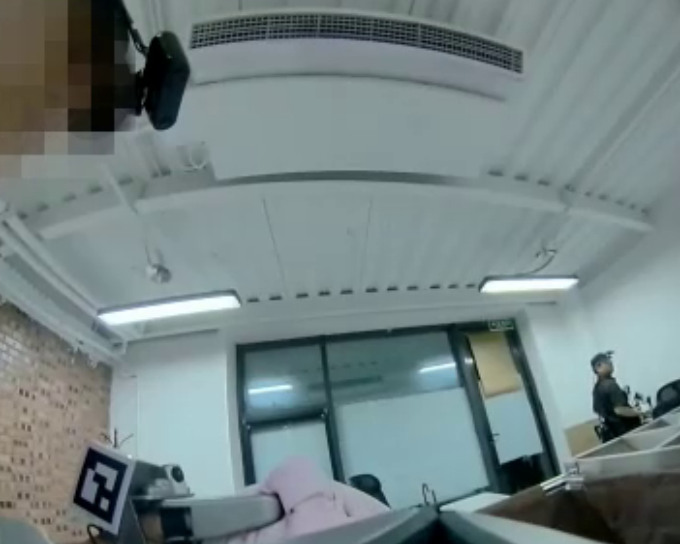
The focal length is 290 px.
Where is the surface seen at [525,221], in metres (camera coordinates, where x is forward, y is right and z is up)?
(2.462, 1.691, 0.571)

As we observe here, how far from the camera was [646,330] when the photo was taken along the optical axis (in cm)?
207.5

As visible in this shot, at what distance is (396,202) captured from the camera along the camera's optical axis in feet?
7.565

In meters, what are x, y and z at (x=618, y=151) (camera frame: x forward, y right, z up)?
(1.733, 2.110, 1.183)

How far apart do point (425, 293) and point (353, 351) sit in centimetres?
109.0

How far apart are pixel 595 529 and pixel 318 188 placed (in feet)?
6.697

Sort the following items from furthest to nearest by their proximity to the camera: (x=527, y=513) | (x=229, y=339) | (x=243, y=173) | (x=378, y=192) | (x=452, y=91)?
(x=229, y=339), (x=378, y=192), (x=243, y=173), (x=452, y=91), (x=527, y=513)

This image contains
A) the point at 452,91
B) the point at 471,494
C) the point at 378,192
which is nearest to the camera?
the point at 452,91

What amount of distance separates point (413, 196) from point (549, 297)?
2.647 m

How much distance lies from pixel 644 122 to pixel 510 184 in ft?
4.013

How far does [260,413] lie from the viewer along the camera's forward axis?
3.070 metres

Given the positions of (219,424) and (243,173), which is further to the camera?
(219,424)

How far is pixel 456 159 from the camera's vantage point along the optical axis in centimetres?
160.9

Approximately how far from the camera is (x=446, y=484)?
2453mm

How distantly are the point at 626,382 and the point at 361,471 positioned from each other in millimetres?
3414

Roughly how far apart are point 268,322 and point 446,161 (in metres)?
2.372

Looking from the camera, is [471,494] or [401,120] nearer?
[401,120]

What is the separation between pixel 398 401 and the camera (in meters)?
3.044

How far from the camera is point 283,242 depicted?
101.80 inches

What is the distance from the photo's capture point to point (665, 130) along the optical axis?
1.456 meters

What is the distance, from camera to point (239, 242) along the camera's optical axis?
99.35 inches

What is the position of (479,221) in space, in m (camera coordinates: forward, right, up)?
(2.482, 1.203, 0.503)
